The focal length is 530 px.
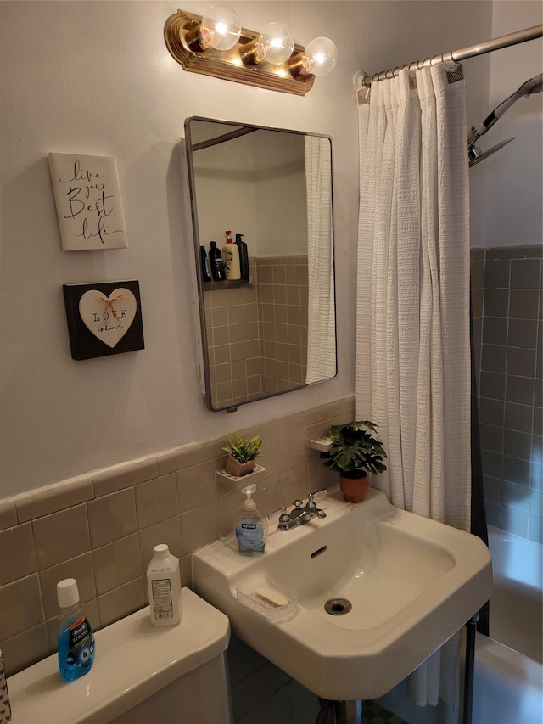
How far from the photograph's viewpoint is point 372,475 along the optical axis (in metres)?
1.71

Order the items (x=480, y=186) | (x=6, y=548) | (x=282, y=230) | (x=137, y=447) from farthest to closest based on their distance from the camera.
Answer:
(x=480, y=186) > (x=282, y=230) > (x=137, y=447) > (x=6, y=548)

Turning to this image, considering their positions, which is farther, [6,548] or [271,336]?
[271,336]

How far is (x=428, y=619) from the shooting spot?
1.11 metres

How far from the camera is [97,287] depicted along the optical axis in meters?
1.08

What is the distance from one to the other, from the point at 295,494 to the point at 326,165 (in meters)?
0.96

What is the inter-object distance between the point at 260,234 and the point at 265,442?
56 cm

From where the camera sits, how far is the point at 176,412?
4.13 ft

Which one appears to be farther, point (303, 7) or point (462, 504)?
point (462, 504)

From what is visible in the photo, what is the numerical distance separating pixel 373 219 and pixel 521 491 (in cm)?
141

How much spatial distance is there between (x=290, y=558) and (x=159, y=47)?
1232 mm

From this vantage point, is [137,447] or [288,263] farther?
[288,263]

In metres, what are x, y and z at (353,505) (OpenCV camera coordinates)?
(0.24, 0.42, 1.55)

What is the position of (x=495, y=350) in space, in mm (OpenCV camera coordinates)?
(968, -48, 2285)

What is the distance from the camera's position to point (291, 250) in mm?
1458

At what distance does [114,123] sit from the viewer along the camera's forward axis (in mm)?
1078

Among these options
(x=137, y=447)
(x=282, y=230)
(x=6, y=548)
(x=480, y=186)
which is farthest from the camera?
(x=480, y=186)

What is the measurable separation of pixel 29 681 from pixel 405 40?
198 centimetres

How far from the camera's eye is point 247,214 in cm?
133

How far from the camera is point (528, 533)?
2.24 metres

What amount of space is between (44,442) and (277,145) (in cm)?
92

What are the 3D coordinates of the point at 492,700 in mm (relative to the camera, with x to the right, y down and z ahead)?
(669, 1025, 1598)

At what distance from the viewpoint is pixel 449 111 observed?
1.46 metres
